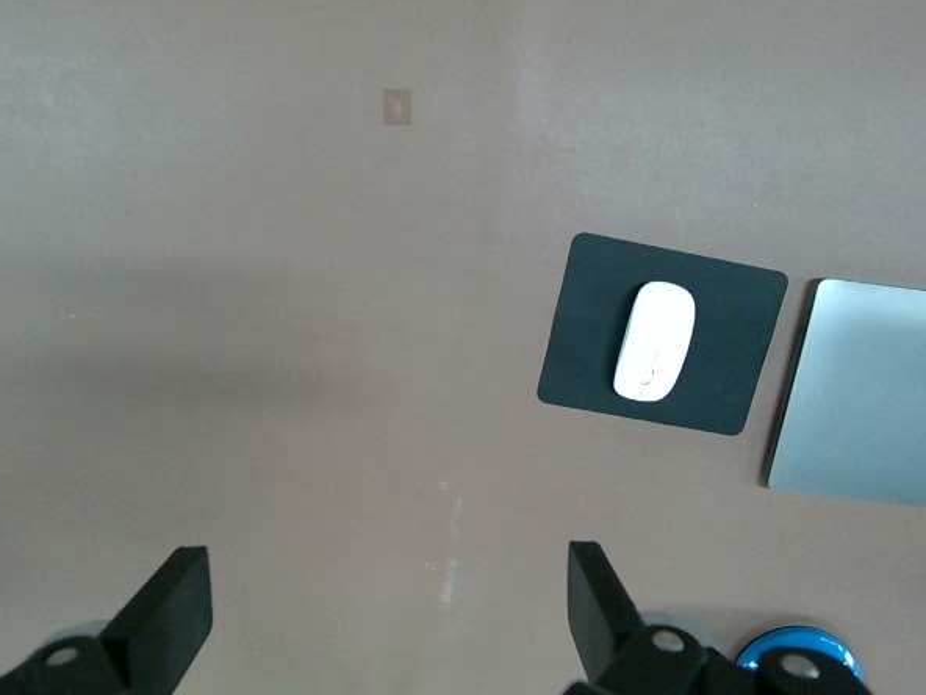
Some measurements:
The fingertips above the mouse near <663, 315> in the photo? no
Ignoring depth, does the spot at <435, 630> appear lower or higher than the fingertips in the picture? lower
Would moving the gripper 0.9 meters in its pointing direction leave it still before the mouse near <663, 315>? no
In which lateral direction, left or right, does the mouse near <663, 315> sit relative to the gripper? right
